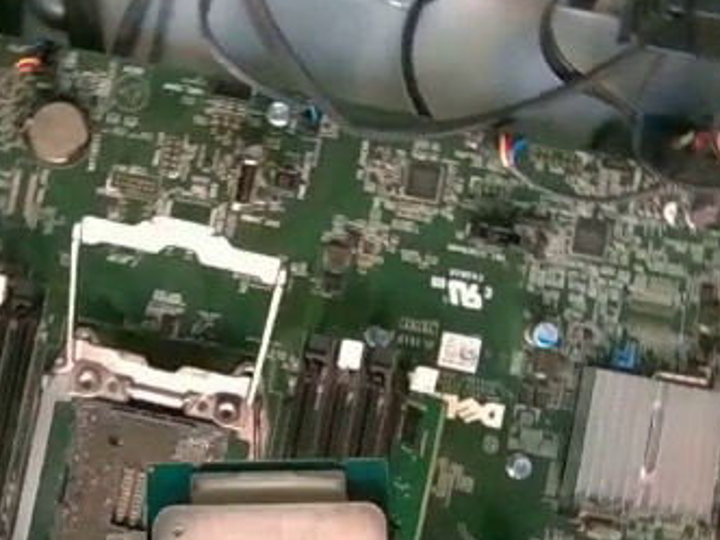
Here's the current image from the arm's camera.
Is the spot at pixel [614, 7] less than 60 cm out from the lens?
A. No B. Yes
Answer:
B. Yes
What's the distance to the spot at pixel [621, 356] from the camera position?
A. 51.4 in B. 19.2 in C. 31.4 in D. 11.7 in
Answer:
D. 11.7 in
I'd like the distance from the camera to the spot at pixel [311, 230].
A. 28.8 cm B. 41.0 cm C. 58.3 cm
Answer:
A. 28.8 cm
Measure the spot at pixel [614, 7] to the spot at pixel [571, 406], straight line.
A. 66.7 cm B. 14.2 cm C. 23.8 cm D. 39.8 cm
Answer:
B. 14.2 cm
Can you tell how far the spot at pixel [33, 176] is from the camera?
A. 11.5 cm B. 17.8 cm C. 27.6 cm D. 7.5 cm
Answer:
C. 27.6 cm
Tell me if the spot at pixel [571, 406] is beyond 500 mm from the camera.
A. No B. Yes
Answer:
A. No
